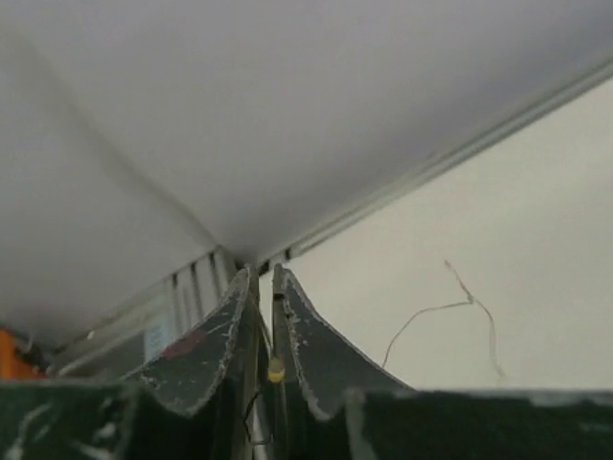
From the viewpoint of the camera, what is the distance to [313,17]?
482 millimetres

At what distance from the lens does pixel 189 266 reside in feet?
2.256

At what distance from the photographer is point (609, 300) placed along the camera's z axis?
1.440ft

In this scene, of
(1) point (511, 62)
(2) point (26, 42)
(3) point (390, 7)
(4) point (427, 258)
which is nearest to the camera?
(2) point (26, 42)

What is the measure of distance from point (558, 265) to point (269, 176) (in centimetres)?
30.6

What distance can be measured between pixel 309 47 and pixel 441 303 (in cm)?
26.9

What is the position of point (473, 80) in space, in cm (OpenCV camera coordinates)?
(17.9, -16.1, 58.4)

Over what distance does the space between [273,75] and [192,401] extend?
482mm

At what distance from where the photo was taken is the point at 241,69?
1.645 ft

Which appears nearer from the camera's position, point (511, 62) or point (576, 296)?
point (576, 296)

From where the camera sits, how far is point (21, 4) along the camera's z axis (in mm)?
405

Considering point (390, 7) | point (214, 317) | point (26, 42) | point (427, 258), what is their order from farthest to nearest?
point (427, 258), point (390, 7), point (26, 42), point (214, 317)

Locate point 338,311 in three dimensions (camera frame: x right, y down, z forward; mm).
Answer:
(32, 83, 556)

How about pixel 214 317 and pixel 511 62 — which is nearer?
pixel 214 317

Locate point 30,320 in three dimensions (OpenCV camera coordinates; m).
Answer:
(-0.354, 0.116, 0.678)

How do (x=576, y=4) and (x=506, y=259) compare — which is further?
(x=576, y=4)

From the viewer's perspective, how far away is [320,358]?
3.41 inches

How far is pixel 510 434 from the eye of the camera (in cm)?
3.3

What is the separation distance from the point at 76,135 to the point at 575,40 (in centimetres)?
52.7

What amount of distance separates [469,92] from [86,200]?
432mm

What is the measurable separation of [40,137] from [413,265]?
1.248ft

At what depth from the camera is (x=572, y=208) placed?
0.489m

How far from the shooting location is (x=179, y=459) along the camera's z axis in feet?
0.122
